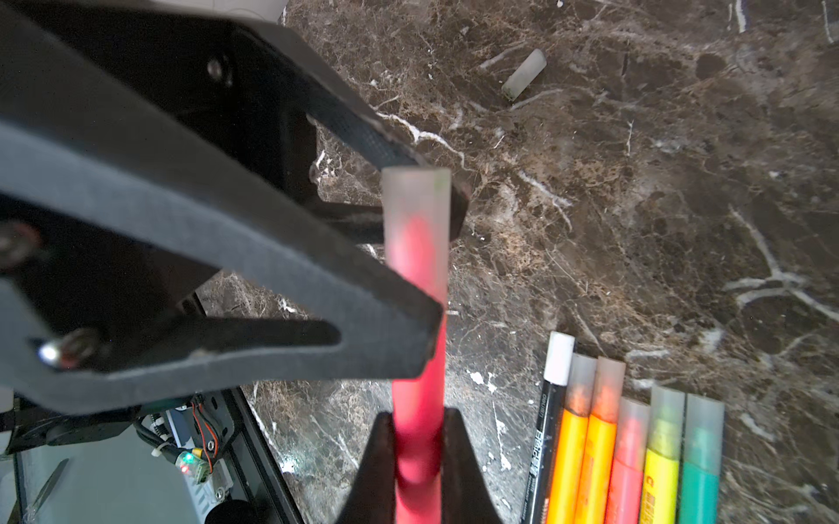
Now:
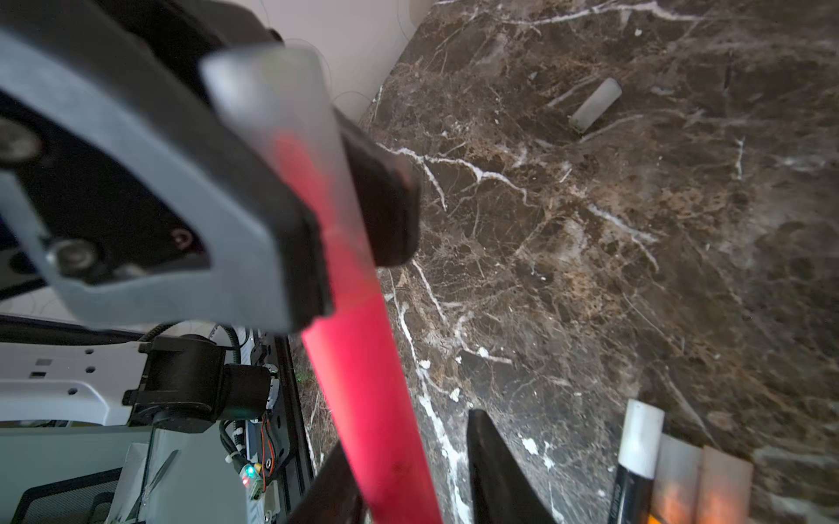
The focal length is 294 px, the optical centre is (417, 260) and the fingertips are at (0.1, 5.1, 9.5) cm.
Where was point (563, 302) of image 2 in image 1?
[500, 258]
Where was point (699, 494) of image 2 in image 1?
[595, 389]
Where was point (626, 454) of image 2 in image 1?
[549, 371]
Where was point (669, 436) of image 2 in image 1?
[577, 354]
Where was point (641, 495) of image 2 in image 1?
[559, 398]
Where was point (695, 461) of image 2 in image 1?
[593, 368]
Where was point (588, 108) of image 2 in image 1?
[518, 77]
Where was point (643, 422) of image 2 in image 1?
[560, 346]
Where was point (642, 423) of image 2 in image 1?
[560, 348]
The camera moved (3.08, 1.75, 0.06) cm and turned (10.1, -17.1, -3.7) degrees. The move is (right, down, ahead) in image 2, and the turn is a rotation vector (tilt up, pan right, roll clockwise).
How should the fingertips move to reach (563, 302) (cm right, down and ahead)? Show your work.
Same point in image 1: (500, 258)
Lens distortion: small
With the camera's turn undone = (500, 258) rotated by (-10.1, 17.1, 3.7) degrees = (608, 324)
Parallax in x = 608 − 563 = 45 px
Pixels from centre = 608 − 417 = 191 px
Depth = (focal length × move right − pixels from centre × move ahead) / parallax = (294 × 3.08 − 191 × 0.06) / 45 = (905.52 − 11.46) / 45 = 894.06 / 45 = 19.9 cm
Right of the camera ≈ 9.9 cm
Down from the camera ≈ 2.6 cm
Offset = (right, down, depth) − fingertips = (9.9, 2.6, 19.9) − (0.1, 5.1, 9.5) = (9.8, -2.5, 10.4) cm
Would closing now pinch that exact spot? no
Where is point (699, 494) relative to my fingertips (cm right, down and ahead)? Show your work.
Same point in image 1: (595, 389)
Lens distortion: small
With the camera's turn undone = (595, 389) rotated by (-10.1, 17.1, 3.7) degrees = (769, 531)
Parallax in x = 769 − 699 = 70 px
Pixels from centre = 769 − 417 = 352 px
Depth = (focal length × move right − pixels from centre × move ahead) / parallax = (294 × 3.08 − 352 × 0.06) / 70 = (905.52 − 21.12) / 70 = 884.4 / 70 = 12.6 cm
Right of the camera ≈ 12.1 cm
Down from the camera ≈ 9.4 cm
Offset = (right, down, depth) − fingertips = (12.1, 9.4, 12.6) − (0.1, 5.1, 9.5) = (12.0, 4.3, 3.1) cm
Would closing now pinch that exact spot? no
